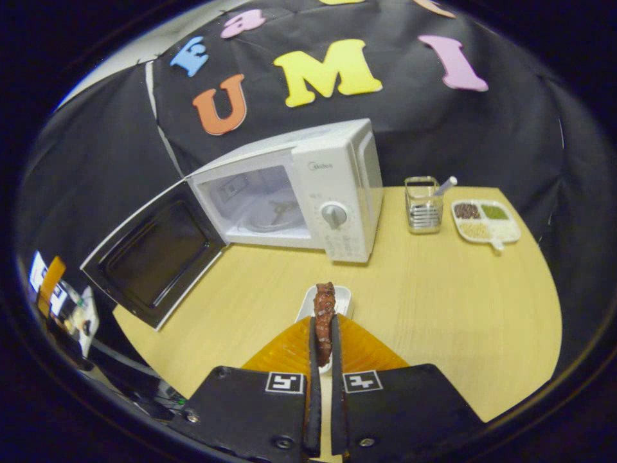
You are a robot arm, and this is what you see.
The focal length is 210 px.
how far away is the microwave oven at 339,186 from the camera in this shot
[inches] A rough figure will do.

approximately 11 inches

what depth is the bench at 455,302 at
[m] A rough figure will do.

approximately 0.25 metres

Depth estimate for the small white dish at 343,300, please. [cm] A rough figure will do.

approximately 30 centimetres

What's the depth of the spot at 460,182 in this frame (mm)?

approximately 536 millimetres

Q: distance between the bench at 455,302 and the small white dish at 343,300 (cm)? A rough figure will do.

approximately 19 centimetres

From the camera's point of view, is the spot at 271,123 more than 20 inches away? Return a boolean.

true

